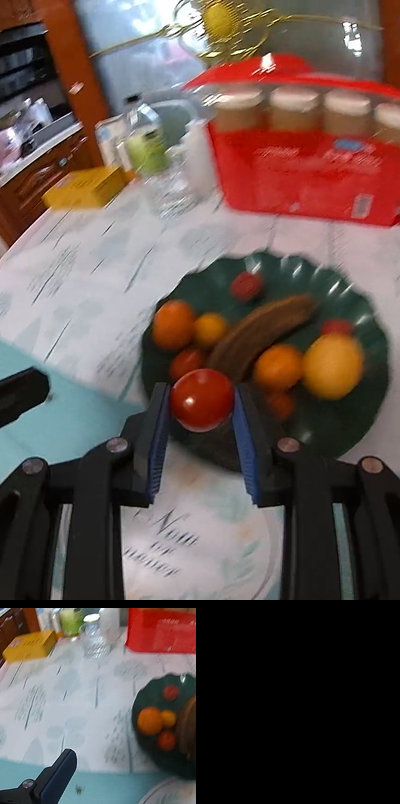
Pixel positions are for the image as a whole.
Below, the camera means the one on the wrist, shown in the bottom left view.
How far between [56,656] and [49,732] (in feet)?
0.842

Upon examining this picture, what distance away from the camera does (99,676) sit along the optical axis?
0.383 metres

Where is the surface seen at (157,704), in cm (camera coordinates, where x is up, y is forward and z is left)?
(0.3, 30.0, -11.8)

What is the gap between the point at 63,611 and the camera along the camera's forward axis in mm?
425

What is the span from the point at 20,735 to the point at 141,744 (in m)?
0.253

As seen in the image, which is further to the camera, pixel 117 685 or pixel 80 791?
pixel 117 685

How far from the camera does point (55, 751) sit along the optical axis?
0.284 metres

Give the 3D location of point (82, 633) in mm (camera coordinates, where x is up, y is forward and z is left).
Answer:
(181, 370, 46)

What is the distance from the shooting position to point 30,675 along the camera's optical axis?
42.9 cm

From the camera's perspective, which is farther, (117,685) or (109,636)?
(109,636)

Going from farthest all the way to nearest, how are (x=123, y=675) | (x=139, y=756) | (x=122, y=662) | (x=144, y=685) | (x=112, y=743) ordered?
(x=122, y=662) > (x=123, y=675) > (x=144, y=685) > (x=112, y=743) > (x=139, y=756)

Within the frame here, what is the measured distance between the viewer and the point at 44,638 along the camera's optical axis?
45.9 cm

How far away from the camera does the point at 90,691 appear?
0.357m

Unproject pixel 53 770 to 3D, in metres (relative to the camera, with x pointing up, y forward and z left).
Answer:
(-0.039, 0.091, 0.029)

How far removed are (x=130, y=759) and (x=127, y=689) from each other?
15.9 cm

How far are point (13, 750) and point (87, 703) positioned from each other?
7.69 inches

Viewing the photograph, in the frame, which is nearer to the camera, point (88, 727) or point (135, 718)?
point (135, 718)

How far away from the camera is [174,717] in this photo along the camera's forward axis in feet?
0.832

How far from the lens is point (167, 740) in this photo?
23.3 centimetres

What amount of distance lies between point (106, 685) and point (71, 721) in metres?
0.116

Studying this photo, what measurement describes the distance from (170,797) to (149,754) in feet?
0.274

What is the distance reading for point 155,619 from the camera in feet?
1.022

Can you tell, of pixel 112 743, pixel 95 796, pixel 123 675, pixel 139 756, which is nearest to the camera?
pixel 95 796
